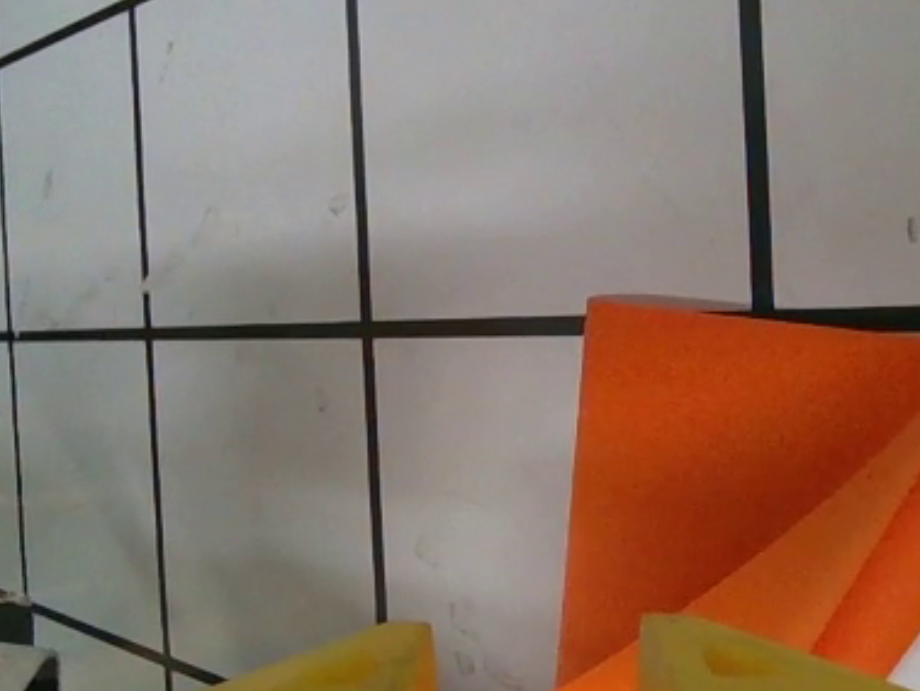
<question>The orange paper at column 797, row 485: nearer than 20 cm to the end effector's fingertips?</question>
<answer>yes</answer>
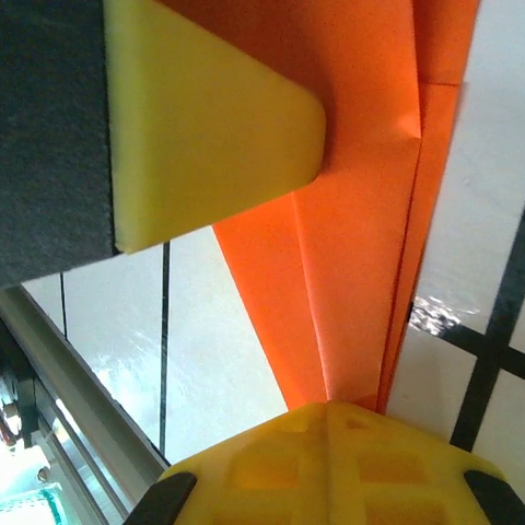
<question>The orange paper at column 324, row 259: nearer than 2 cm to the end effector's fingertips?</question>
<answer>no</answer>
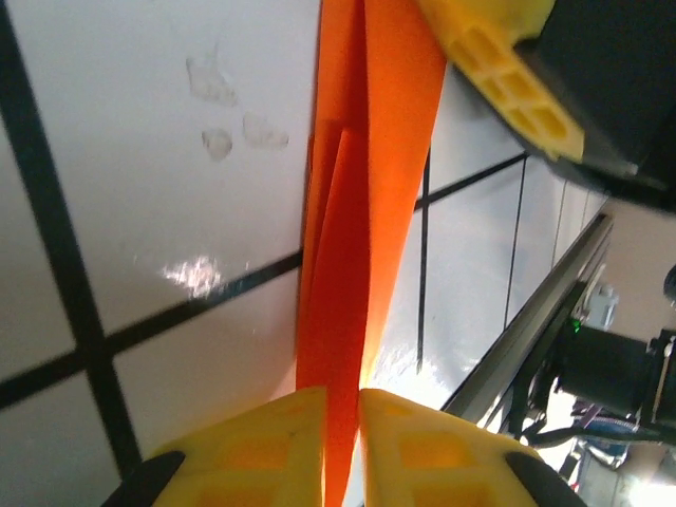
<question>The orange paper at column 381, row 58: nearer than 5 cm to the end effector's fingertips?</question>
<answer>no</answer>
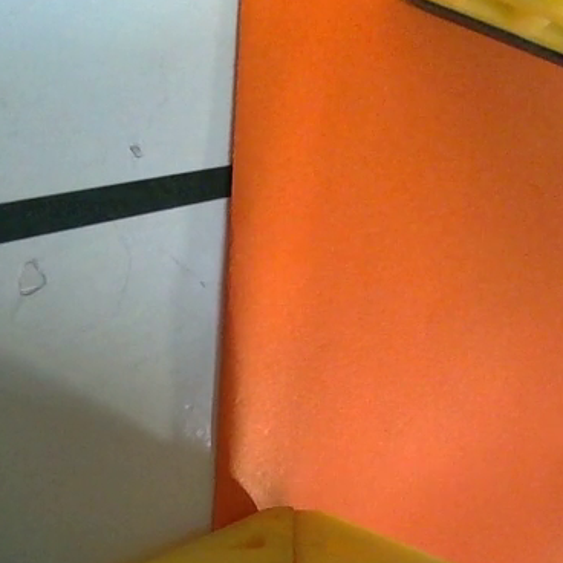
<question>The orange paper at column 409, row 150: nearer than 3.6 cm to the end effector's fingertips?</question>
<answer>no</answer>
